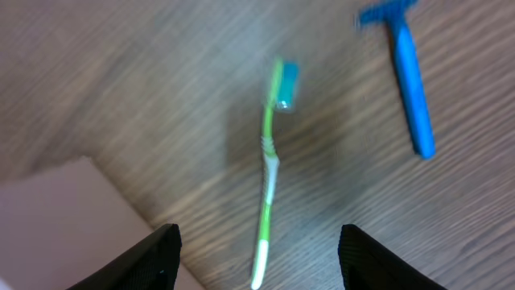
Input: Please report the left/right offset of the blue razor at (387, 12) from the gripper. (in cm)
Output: Right by 9.2 cm.
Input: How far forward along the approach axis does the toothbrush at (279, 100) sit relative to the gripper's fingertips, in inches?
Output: 4.8 in.
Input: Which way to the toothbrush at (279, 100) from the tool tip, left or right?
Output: Right.
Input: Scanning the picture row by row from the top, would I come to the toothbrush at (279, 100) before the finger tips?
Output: Yes.
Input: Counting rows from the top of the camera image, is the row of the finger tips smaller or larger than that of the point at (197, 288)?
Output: Smaller.
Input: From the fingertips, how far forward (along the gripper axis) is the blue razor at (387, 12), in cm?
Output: 13.2 cm.
